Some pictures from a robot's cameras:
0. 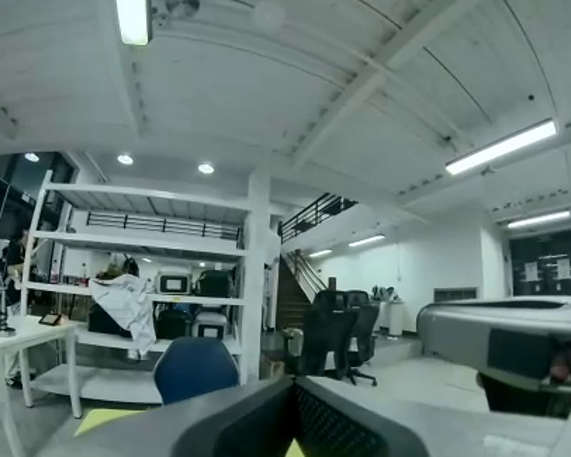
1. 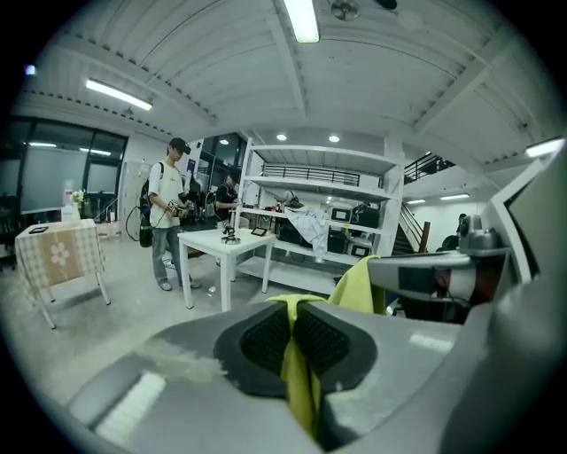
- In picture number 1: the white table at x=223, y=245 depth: 0.9 meters
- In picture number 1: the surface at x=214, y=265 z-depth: 2.1 meters
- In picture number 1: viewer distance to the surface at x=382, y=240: 1.7 meters
